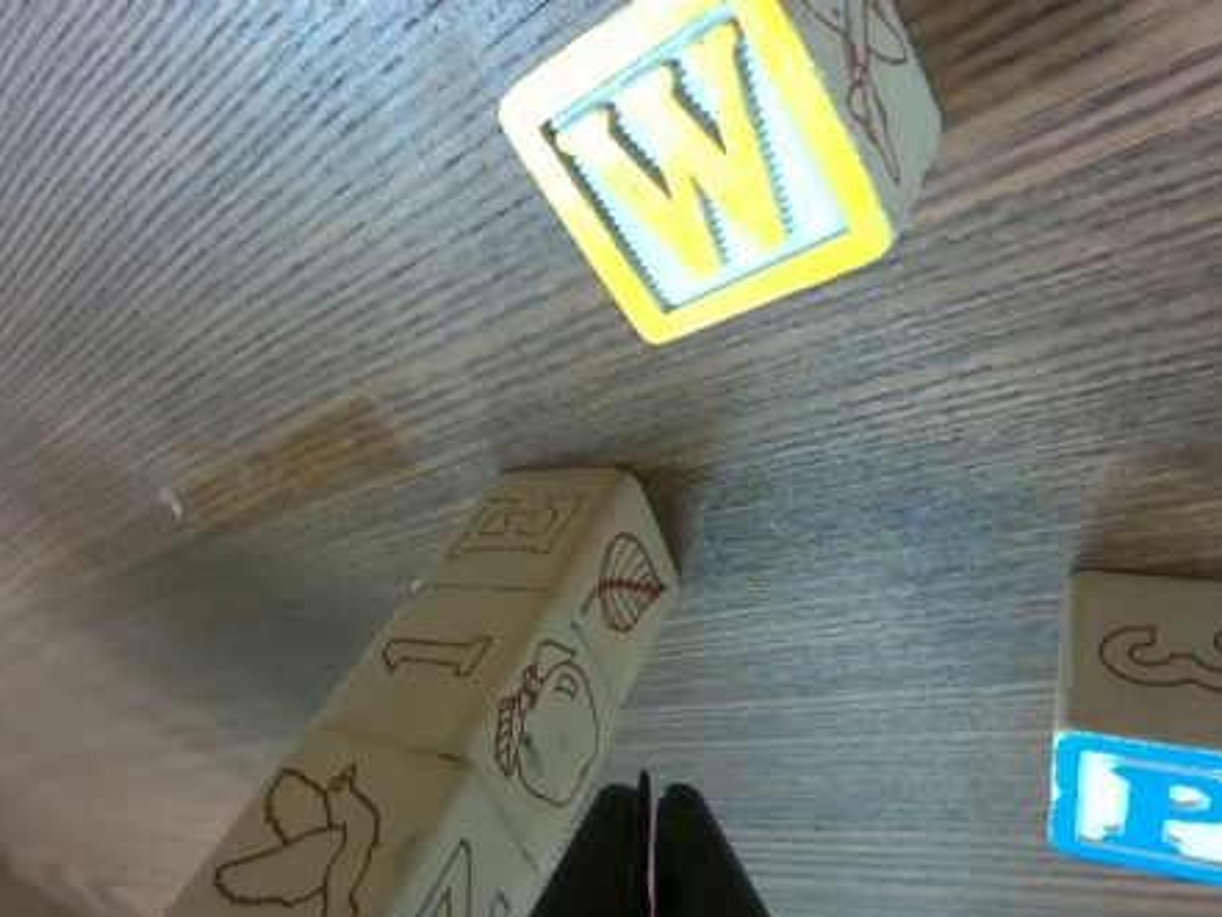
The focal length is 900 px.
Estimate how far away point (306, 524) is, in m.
0.208
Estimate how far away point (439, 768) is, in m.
0.116
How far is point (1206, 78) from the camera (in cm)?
9.0
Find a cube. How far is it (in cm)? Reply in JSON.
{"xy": [1192, 760], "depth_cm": 10.9}
